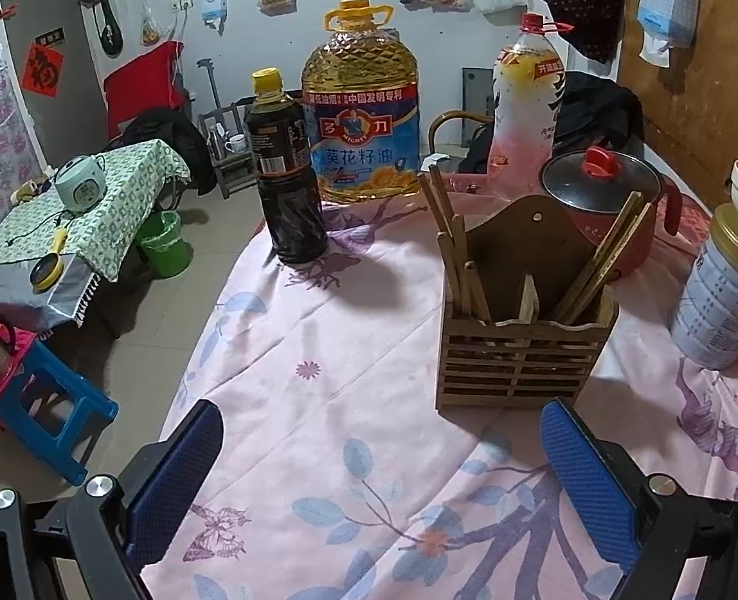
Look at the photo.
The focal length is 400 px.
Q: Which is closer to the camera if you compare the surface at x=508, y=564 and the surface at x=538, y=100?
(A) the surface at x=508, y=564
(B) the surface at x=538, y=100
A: A
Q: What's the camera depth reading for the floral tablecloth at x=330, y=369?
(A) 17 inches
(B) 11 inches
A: A
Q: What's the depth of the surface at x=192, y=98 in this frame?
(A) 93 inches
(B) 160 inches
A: A
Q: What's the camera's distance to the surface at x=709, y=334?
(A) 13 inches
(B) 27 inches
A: A
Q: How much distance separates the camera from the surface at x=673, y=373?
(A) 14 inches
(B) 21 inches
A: A
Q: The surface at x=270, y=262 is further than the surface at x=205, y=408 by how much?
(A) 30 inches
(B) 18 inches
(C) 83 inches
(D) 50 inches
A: B
